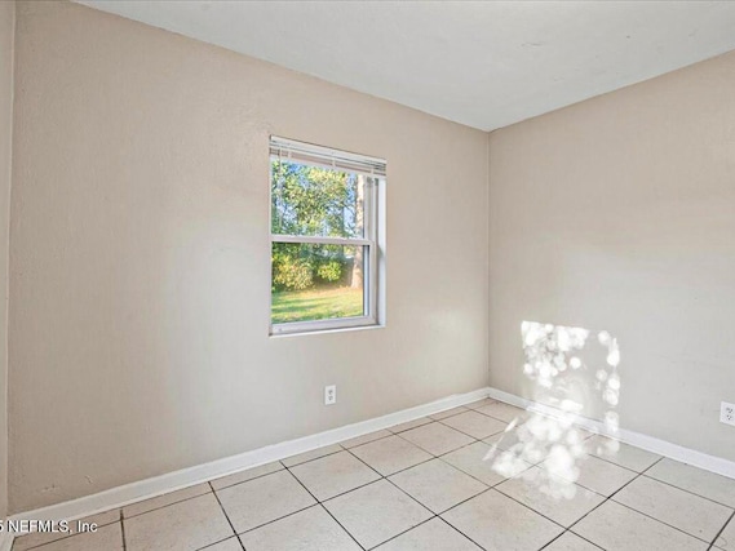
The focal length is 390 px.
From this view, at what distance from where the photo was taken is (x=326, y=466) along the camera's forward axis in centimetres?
233

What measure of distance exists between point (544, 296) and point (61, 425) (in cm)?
315

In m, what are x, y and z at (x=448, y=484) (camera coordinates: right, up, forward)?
(0.44, -1.14, 2.14)

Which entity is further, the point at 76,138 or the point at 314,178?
the point at 314,178

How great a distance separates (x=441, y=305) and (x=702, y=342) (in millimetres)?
1655

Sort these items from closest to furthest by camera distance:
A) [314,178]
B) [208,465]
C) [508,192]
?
1. [208,465]
2. [314,178]
3. [508,192]

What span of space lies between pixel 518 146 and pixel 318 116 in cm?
176

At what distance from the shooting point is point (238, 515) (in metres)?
1.87

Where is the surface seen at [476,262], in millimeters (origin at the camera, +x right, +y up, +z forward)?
(960, 115, 3473)

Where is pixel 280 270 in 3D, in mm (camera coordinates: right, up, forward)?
(-550, 33, 2499)

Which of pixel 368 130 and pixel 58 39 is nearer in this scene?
pixel 58 39

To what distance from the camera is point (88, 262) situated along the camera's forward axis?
186 cm

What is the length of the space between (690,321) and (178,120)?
316 centimetres

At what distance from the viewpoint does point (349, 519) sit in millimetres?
1840

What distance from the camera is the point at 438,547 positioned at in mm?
1654

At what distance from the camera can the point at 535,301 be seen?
10.4 ft

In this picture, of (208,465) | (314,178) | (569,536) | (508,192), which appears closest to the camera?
(569,536)

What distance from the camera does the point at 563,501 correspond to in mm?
1975

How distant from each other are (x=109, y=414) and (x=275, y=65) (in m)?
2.12

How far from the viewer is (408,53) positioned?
224 centimetres

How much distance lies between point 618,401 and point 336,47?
2.89 metres

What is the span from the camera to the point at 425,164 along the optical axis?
3.10 metres
